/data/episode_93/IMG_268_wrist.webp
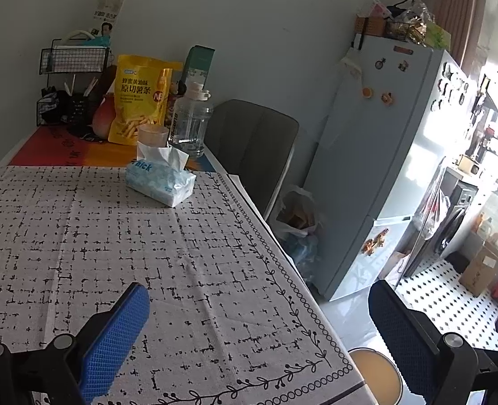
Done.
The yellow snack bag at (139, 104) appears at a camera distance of seven hundred eighty-one millimetres.
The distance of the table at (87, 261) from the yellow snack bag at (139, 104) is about five hundred seventy-one millimetres.
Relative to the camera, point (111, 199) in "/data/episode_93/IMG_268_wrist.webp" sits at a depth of five hundred forty-seven millimetres.
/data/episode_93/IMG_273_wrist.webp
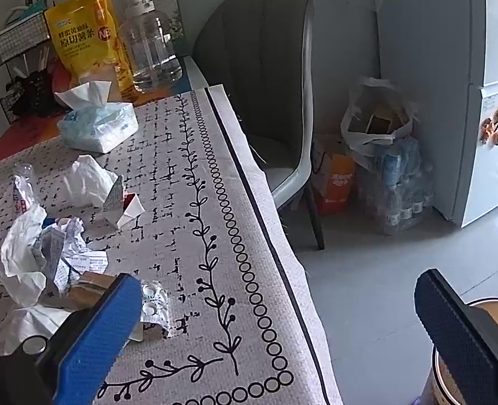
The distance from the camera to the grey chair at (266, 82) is nine hundred ninety-one millimetres.
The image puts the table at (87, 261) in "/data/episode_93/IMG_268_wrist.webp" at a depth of three hundred eighty-four millimetres.
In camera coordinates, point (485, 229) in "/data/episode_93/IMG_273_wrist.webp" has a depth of one thousand one hundred thirty-seven millimetres.
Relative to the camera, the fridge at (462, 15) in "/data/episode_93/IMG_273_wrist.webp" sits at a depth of seven hundred fifty-three millimetres.
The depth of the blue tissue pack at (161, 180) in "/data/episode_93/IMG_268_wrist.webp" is five hundred seventy-eight millimetres.
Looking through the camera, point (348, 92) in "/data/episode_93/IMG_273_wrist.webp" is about one thousand three hundred twenty-five millimetres away.
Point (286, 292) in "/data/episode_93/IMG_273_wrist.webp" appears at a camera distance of two hundred seventy-one millimetres.
